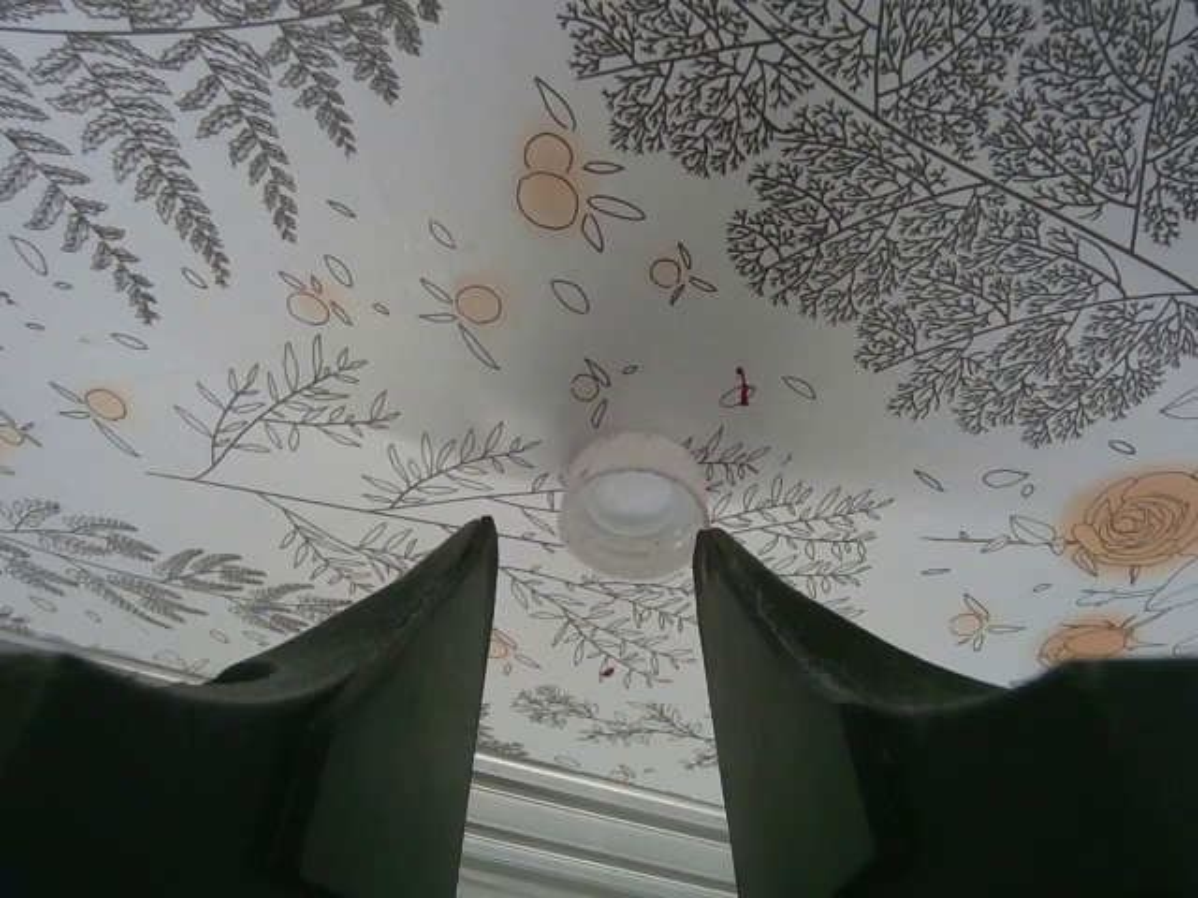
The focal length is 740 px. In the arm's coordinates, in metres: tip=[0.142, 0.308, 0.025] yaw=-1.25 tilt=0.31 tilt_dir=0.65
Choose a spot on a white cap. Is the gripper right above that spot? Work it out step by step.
White cap: at (633, 506)
Spot straight below the gripper: (595, 535)
Gap right in the image ~ 0.008 m
Gap up in the image ~ 0.006 m
Image right, in the arm's axes = (cos(yaw), sin(yaw)) = (cos(-1.25), sin(-1.25)) = (0.315, -0.949)
Image up, in the arm's axes = (-sin(yaw), cos(yaw)) = (0.949, 0.315)
Move = gap right * image right + gap up * image up = 0.008 * (0.315, -0.949) + 0.006 * (0.949, 0.315) = (0.008, -0.006) m
New position = tip + move = (0.142, 0.308) + (0.008, -0.006) = (0.150, 0.302) m
Distance to move = sqrt(0.008**2 + (-0.006)**2) = 0.010 m
Lined up (within 0.02 m)? 0.010 < 0.02, so yes
